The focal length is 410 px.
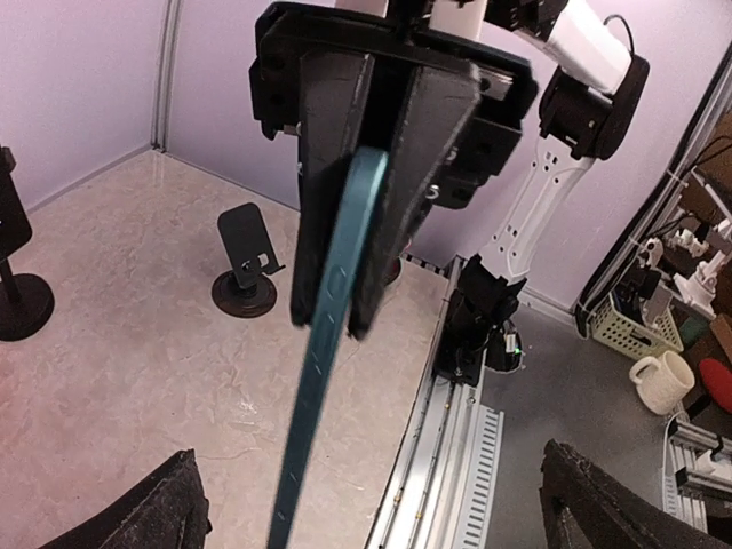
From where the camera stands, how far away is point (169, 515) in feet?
0.245

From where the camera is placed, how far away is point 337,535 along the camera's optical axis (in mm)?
347

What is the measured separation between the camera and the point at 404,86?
0.375 ft

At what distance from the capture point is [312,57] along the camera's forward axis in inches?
4.17

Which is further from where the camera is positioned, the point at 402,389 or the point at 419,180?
the point at 402,389

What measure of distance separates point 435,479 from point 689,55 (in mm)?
749

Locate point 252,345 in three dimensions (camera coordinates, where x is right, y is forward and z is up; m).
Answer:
(-0.147, 0.499, -0.091)

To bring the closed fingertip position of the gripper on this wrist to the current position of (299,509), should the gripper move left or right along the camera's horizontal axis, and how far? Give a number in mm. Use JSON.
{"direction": "left", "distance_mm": 70}

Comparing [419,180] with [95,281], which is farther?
[95,281]

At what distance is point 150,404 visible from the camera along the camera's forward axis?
0.391 metres

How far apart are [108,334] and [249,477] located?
0.833ft

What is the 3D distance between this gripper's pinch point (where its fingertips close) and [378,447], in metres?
0.377

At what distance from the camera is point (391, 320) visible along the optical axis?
0.609m

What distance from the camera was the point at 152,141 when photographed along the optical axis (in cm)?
83.0

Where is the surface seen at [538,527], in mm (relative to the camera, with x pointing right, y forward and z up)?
(209, 397, -309)

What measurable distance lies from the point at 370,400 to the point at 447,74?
1.435 feet

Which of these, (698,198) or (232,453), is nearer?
(232,453)

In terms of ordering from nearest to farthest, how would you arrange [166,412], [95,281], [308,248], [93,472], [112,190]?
[308,248] → [93,472] → [166,412] → [95,281] → [112,190]

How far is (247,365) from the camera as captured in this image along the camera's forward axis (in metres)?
0.475

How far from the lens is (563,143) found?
420 mm

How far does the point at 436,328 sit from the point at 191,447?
39.8 cm

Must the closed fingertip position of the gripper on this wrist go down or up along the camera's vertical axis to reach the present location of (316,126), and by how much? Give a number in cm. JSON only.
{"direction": "up", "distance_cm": 9.0}

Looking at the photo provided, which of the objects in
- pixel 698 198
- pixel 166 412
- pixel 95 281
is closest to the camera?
pixel 166 412

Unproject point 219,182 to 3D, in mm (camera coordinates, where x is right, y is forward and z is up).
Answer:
(-297, 760, 186)

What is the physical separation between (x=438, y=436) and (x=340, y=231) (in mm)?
447

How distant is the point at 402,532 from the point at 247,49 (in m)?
0.824

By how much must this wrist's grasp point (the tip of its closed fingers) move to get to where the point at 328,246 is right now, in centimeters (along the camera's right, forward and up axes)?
(-1.1, 0.5, 5.8)
